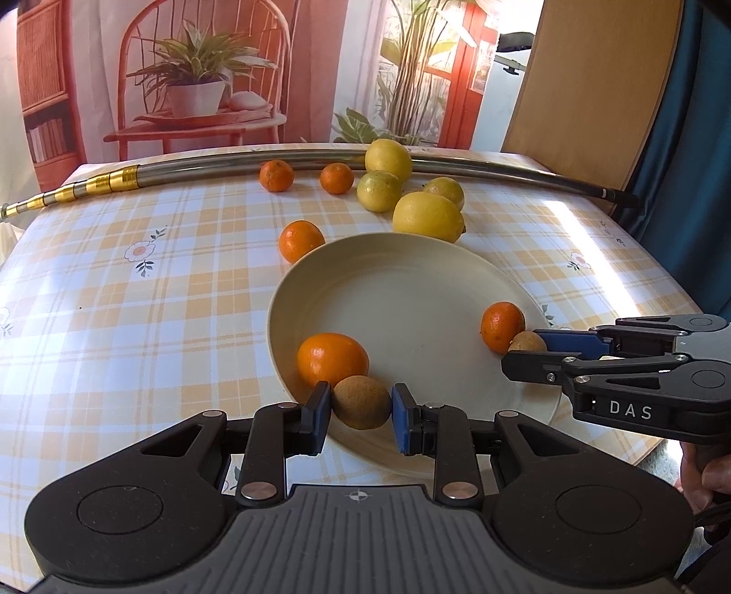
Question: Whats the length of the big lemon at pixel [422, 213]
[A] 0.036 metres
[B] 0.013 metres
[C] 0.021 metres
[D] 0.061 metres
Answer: [D]

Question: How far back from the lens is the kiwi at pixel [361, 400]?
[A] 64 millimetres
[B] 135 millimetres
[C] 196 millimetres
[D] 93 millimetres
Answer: [B]

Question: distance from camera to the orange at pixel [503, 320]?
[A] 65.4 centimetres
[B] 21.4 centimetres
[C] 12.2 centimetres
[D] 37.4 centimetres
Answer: [B]

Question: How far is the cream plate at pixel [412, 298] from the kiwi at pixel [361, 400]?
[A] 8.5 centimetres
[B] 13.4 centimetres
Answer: [B]

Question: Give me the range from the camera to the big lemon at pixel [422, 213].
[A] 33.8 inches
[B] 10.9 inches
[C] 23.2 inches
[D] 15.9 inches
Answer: [B]

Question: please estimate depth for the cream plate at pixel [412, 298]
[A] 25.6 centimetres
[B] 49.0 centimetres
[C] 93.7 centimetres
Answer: [A]

